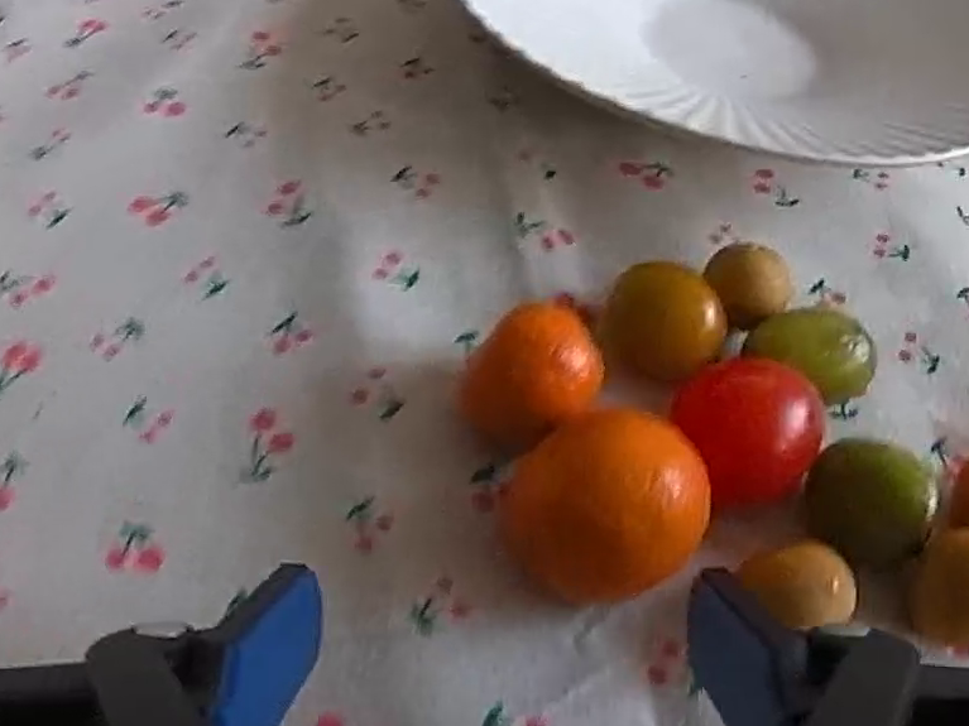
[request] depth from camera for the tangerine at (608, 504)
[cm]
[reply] 18.7 cm
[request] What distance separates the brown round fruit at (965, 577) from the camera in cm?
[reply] 19.2 cm
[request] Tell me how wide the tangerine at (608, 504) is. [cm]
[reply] 4.4 cm
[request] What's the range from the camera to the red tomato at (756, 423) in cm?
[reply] 21.1 cm
